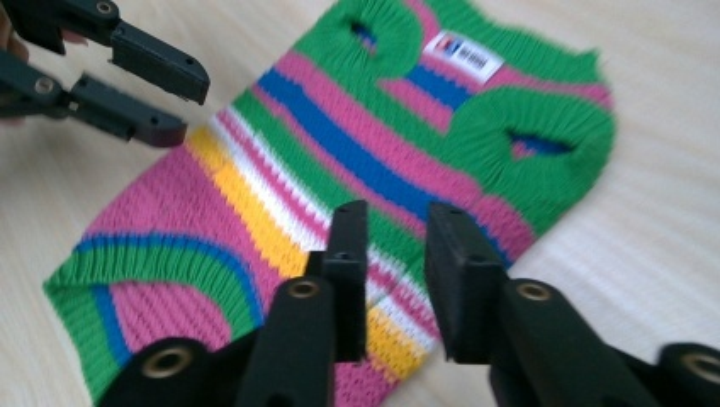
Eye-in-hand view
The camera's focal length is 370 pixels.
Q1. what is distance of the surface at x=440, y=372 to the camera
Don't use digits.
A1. Fourteen centimetres

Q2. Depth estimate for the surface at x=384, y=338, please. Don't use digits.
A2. Fifteen centimetres

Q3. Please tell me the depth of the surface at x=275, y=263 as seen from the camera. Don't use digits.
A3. Seventeen centimetres

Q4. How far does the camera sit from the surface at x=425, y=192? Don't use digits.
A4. Sixteen centimetres

